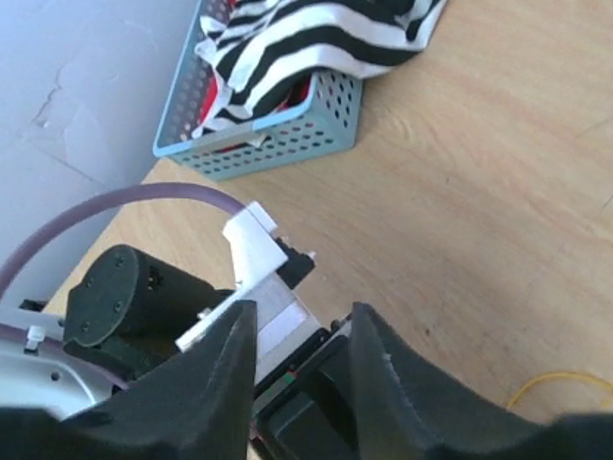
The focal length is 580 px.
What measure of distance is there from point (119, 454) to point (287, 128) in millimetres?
497

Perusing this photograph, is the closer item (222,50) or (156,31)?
(222,50)

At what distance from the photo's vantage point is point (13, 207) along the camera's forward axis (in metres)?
0.764

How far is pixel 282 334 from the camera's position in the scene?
25.3cm

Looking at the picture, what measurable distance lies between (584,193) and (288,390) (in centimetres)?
25.7

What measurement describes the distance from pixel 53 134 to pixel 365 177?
443 mm

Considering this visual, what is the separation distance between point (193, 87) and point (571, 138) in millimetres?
415

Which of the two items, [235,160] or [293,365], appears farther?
[235,160]

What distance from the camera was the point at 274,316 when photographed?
0.769 ft

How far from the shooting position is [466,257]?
1.394 ft

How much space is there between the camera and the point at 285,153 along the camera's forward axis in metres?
0.576

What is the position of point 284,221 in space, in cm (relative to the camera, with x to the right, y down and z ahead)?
(-2.1, -0.8, 56.8)

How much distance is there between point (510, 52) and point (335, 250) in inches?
8.81

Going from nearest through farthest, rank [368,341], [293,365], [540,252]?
[368,341] → [293,365] → [540,252]

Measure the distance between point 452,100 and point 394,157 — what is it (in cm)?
6.9

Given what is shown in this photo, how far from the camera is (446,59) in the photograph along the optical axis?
527 mm

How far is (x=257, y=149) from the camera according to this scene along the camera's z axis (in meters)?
0.573

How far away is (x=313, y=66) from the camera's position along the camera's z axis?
491mm

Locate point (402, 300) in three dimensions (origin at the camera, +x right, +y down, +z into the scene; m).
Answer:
(0.074, 0.055, 0.444)

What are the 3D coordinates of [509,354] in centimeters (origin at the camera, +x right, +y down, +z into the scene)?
(13.4, 8.2, 37.4)

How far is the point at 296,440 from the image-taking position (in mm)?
253

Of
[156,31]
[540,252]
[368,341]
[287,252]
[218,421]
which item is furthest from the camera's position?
[156,31]

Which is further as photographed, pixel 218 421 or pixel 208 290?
pixel 208 290
